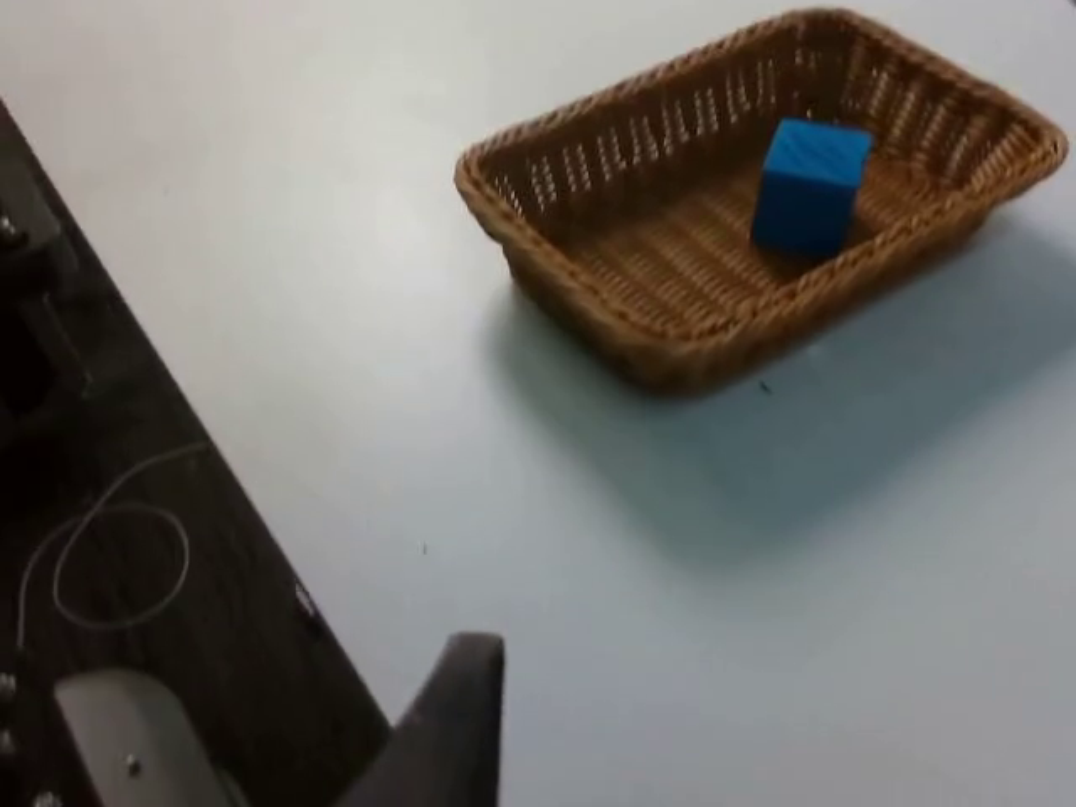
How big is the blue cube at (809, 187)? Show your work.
Physical size ~ 7.0 cm
Edges: (794, 252), (824, 124)
Size in the image = sqrt((824 - 794)**2 + (252 - 124)**2) = 131 px
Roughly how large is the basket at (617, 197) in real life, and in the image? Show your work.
Physical size ~ 28.8 cm
Edges: (533, 297), (972, 77)
Size in the image = sqrt((972 - 533)**2 + (297 - 77)**2) = 491 px
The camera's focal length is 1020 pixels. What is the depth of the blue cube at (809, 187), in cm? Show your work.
Distance from the camera = focal length * physical size / size in the image = 1020 * 7.0 / 131 = 54.5 cm
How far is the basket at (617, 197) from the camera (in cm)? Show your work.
Distance from the camera = focal length * physical size / size in the image = 1020 * 28.8 / 491 = 59.8 cm
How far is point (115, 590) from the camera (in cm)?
129.3
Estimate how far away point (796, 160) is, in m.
0.547
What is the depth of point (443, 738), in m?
0.091
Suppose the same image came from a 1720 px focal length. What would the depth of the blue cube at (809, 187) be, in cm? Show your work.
Distance from the camera = focal length * physical size / size in the image = 1720 * 7.0 / 131 = 91.9 cm
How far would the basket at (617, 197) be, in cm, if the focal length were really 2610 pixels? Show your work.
Distance from the camera = focal length * physical size / size in the image = 2610 * 28.8 / 491 = 153.1 cm
